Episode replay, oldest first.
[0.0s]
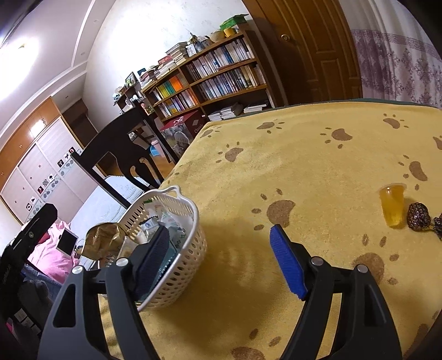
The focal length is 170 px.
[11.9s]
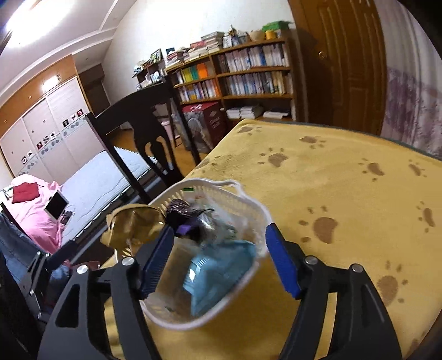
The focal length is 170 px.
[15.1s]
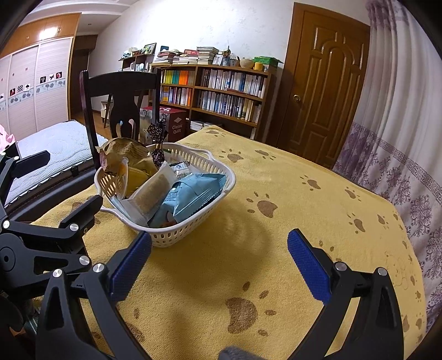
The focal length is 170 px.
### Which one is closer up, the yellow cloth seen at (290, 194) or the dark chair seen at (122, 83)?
The yellow cloth.

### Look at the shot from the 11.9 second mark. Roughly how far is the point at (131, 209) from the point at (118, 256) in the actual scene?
67 millimetres.

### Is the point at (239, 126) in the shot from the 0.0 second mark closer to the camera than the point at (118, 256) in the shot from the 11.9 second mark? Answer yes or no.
No.

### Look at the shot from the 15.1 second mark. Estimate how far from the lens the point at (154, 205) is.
171 millimetres.

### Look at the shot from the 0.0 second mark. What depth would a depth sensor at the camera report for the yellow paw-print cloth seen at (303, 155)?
264 millimetres.

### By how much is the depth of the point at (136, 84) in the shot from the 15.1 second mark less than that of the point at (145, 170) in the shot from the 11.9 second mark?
632 millimetres.

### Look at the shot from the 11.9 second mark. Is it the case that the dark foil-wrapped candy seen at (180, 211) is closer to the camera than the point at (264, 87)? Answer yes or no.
Yes.

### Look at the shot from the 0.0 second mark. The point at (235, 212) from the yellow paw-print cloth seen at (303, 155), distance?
153 millimetres.

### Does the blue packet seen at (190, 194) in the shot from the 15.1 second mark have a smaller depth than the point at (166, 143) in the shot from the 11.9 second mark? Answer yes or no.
Yes.

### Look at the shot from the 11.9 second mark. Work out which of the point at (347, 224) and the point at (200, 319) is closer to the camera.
The point at (200, 319).

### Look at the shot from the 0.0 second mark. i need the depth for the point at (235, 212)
250 millimetres.

